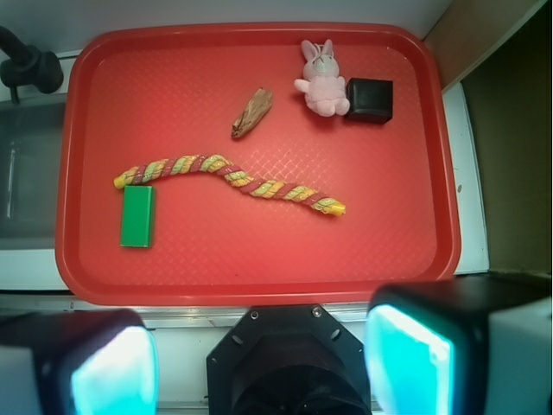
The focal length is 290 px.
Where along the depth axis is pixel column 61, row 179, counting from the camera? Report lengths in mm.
280 millimeters
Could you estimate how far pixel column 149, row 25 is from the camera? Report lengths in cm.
30.4 centimeters
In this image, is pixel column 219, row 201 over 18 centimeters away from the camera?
yes
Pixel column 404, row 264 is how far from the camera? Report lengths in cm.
28.7 centimeters
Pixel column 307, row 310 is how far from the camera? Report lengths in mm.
266 millimeters
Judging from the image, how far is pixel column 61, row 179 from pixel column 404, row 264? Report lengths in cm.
36.1 centimeters
